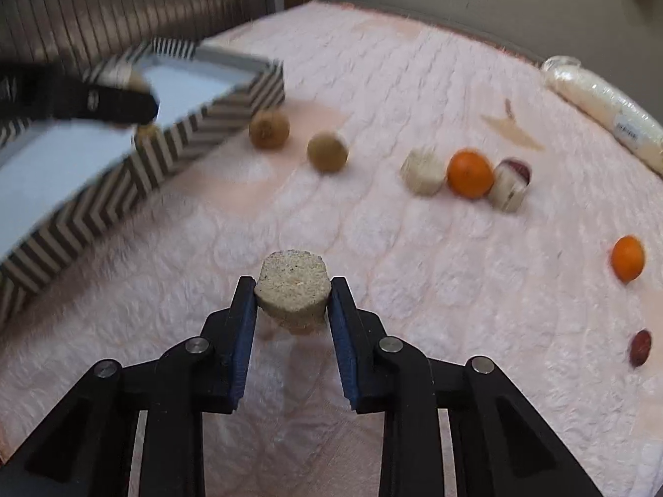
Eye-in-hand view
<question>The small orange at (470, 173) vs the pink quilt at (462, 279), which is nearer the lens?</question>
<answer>pink quilt</answer>
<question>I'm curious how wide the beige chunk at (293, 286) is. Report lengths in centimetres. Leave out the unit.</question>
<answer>2.7</answer>
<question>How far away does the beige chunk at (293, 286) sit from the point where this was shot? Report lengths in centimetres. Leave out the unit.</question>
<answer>11.1</answer>
